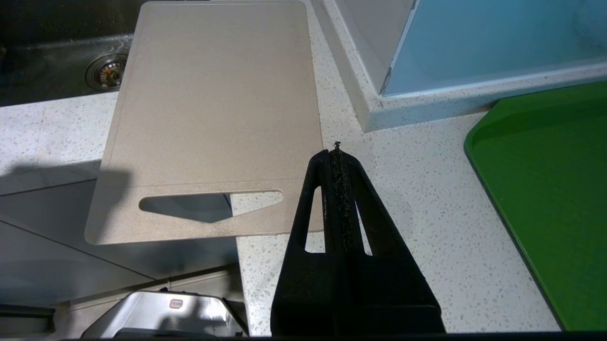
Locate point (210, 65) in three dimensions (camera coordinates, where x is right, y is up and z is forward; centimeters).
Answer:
(-12.9, 14.6, 42.1)

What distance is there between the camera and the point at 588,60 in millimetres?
396

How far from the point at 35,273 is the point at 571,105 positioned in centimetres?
101.4

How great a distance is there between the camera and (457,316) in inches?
11.50

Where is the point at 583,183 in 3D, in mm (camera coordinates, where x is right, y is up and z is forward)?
(345, -16, 371)

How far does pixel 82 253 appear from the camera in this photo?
603 mm

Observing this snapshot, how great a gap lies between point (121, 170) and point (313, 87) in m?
0.255

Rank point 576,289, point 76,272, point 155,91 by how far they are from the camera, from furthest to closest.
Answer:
1. point 76,272
2. point 155,91
3. point 576,289

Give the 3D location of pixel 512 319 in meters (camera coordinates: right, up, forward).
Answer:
(0.204, -0.146, 0.293)

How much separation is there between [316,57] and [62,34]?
26.35 inches

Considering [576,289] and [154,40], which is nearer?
[576,289]

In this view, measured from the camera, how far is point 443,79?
0.354 meters

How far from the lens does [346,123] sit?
391 mm

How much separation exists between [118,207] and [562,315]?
0.461 meters

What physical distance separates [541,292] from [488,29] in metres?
0.272

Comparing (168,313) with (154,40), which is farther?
(168,313)

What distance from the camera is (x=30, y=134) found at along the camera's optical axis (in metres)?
0.361

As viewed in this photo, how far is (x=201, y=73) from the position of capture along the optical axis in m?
0.414

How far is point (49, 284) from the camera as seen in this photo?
734 mm

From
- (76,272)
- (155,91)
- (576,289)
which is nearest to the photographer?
(576,289)

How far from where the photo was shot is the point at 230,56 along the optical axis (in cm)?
43.0

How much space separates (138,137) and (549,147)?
0.523 meters

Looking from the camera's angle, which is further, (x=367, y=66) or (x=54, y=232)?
(x=54, y=232)
